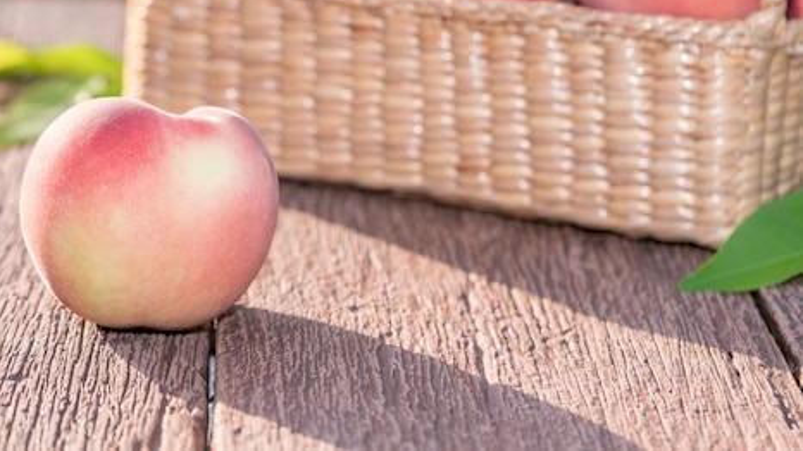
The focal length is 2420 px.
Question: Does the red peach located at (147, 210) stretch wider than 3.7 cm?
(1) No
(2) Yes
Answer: 2

